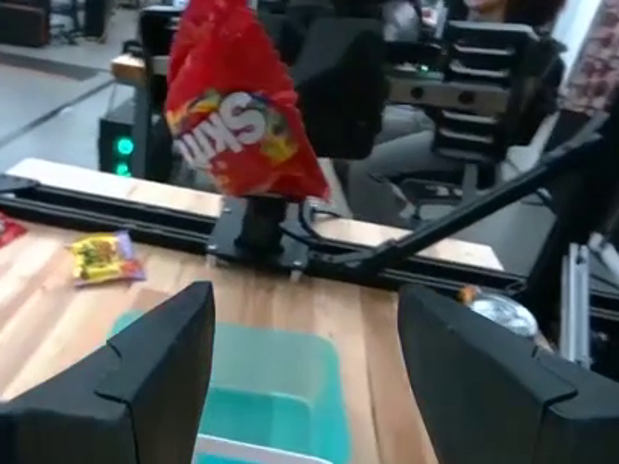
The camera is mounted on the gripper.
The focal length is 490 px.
1. Depth estimate for the point at x=184, y=360, please.
approximately 7.7 cm
2. How far is the point at x=490, y=438 from me, looking through this camera?
approximately 7.5 cm
3. What's the distance from my viewpoint to the point at x=144, y=55?
approximately 24.2 cm
4. Could you tell me how far apart the point at x=144, y=55 and the point at x=251, y=320 really are?
approximately 34.6 cm
5. Which is farther away in this picture, the point at x=26, y=440 or the point at x=487, y=408?
the point at x=487, y=408
